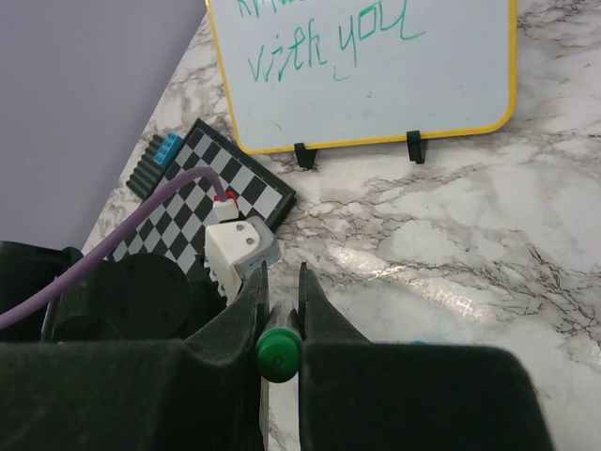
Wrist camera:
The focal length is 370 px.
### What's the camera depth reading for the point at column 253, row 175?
524 mm.

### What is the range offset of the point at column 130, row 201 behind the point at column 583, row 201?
465 mm.

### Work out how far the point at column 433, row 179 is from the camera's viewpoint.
383 mm.

